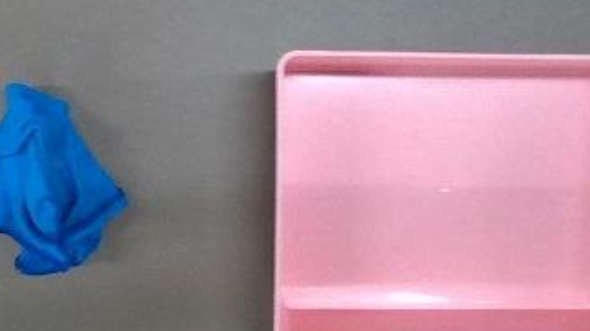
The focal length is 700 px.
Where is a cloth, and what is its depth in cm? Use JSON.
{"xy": [53, 198], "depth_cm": 56.5}
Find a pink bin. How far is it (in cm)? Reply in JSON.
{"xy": [484, 207], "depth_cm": 62.7}
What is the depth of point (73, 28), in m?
0.601
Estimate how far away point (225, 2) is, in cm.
59.6
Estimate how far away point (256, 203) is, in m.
0.626
